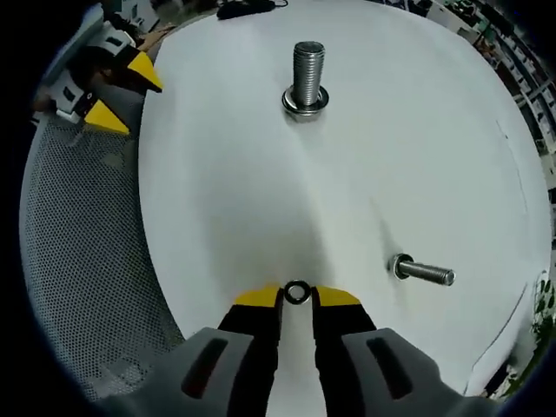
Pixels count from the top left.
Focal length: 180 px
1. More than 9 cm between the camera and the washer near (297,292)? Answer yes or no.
Yes.
